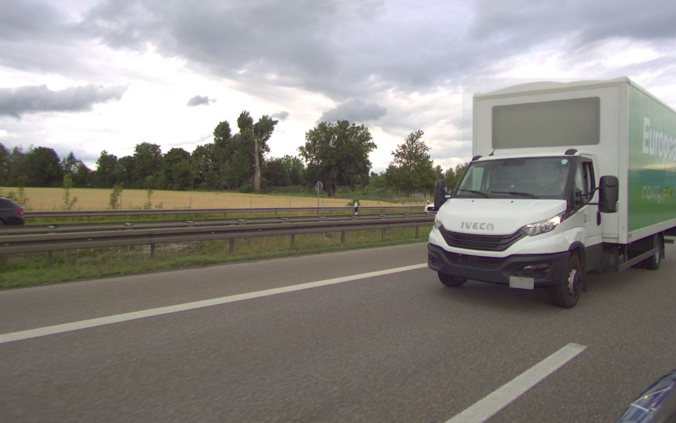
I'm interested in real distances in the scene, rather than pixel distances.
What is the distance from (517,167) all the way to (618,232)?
1887 mm

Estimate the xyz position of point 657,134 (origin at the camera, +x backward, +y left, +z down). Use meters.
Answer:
(-8.12, -5.82, -1.36)

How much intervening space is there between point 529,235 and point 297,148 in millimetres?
74152

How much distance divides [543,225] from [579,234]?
46 cm

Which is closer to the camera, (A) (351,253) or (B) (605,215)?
(B) (605,215)

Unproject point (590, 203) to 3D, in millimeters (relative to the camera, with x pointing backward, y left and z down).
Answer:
(-6454, -3673, -114)

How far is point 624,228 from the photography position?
795cm

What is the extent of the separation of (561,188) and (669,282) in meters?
2.73

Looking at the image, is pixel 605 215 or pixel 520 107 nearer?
pixel 605 215

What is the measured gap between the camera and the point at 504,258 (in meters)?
6.15

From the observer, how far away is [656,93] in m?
8.04

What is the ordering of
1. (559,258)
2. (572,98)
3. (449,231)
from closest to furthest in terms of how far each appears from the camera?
(559,258) < (449,231) < (572,98)

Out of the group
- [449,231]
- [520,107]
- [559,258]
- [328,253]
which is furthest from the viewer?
[328,253]

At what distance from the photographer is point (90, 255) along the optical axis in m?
11.2

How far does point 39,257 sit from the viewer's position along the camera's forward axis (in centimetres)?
1028

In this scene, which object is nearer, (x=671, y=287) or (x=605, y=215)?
(x=605, y=215)

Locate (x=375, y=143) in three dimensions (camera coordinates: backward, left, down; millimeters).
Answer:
(-79231, -6842, -12211)

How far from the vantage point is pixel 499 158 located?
759 cm

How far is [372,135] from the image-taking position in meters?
79.0

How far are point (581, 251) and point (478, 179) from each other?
2220 millimetres

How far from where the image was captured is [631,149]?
6.94 m

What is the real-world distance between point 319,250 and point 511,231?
613 cm

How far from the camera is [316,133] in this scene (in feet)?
250
